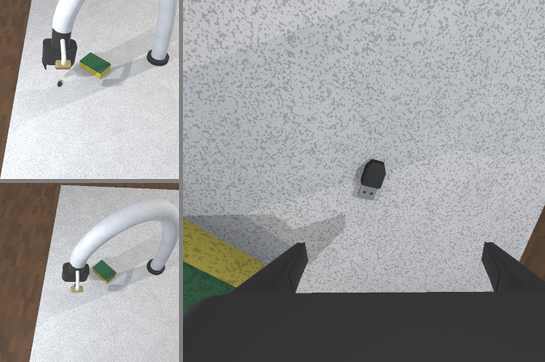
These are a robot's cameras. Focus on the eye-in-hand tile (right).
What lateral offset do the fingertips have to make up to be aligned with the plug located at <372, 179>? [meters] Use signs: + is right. -0.017
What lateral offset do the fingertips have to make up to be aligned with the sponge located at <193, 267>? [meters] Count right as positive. -0.130
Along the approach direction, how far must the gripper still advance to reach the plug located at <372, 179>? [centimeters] 7.7
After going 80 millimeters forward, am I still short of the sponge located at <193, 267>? No
